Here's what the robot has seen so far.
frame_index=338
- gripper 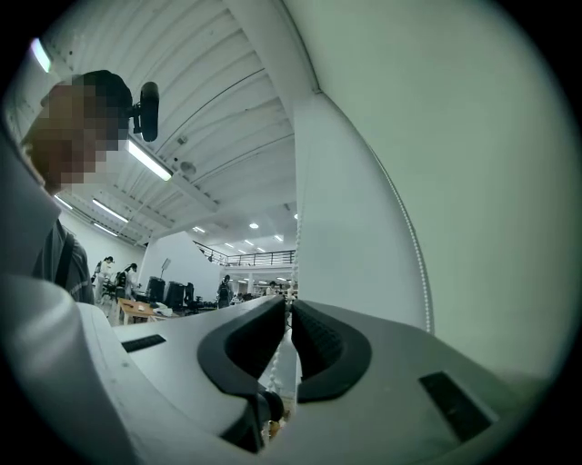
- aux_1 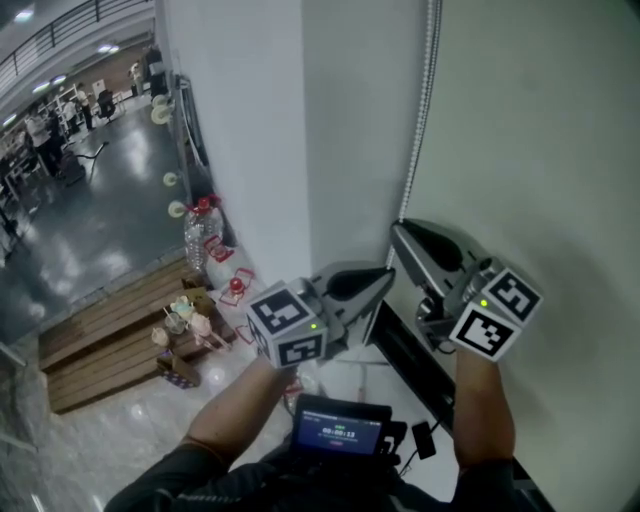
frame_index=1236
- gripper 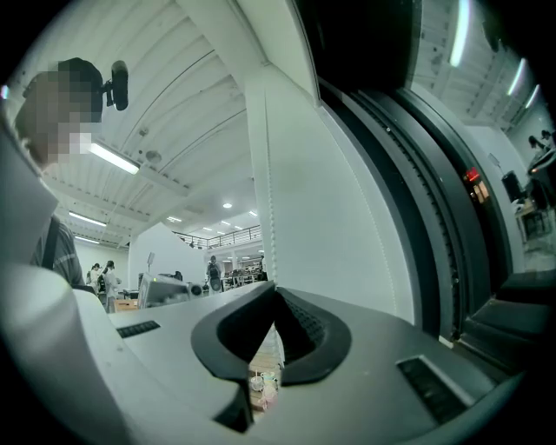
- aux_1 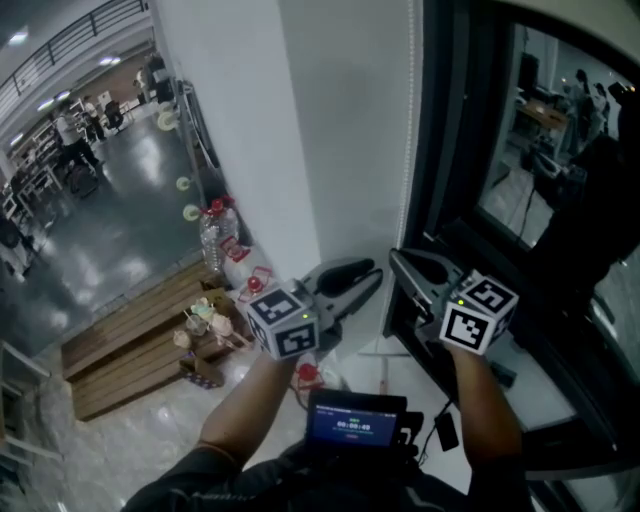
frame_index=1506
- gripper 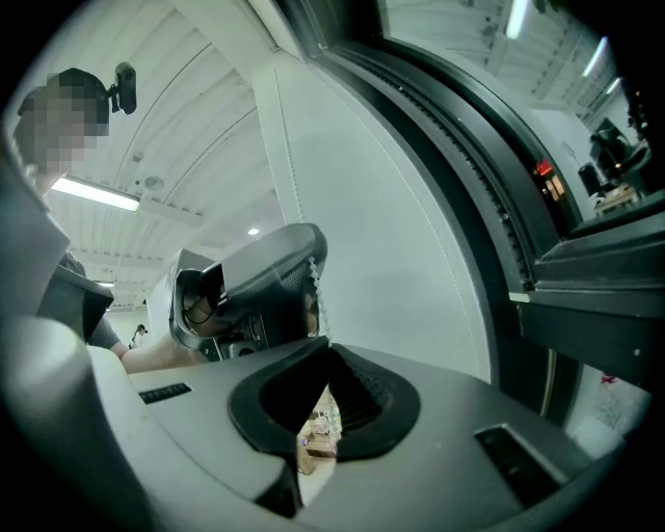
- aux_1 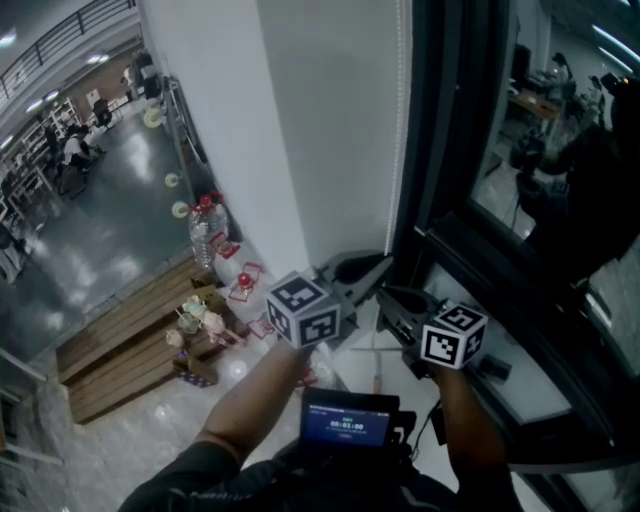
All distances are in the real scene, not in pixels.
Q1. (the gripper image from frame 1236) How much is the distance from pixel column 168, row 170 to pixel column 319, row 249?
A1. ~2.33m.

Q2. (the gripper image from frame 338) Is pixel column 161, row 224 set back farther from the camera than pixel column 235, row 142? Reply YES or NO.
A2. YES.

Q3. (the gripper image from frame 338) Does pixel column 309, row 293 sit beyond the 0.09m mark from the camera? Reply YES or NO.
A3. YES.

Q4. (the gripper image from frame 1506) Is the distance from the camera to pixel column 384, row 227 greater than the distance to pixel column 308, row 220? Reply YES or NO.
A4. NO.

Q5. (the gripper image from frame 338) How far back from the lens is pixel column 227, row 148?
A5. ~1.34m.

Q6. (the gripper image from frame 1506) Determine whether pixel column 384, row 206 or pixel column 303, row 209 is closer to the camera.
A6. Pixel column 384, row 206.

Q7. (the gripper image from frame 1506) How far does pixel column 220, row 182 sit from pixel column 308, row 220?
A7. ~2.00m.

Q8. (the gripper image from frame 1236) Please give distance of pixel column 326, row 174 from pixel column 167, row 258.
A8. ~5.21m.

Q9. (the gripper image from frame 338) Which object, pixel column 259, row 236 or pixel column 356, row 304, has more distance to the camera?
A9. Pixel column 259, row 236.

